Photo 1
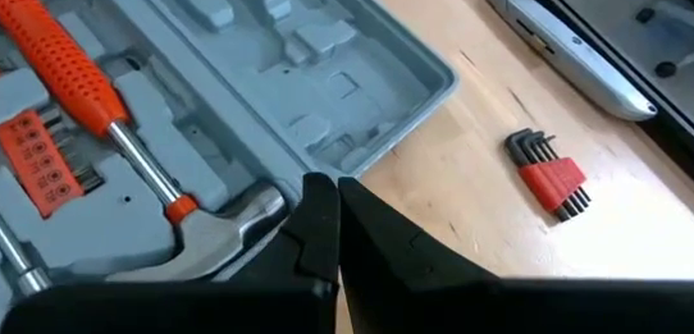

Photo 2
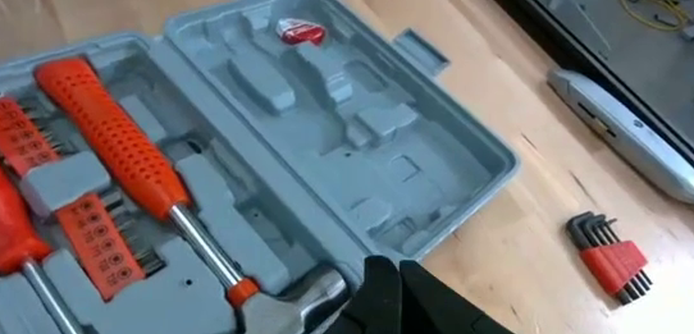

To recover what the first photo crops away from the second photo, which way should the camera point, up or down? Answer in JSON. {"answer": "up"}
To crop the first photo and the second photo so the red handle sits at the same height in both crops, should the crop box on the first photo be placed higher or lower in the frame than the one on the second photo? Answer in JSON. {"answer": "higher"}
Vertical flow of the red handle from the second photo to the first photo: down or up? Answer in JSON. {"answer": "up"}
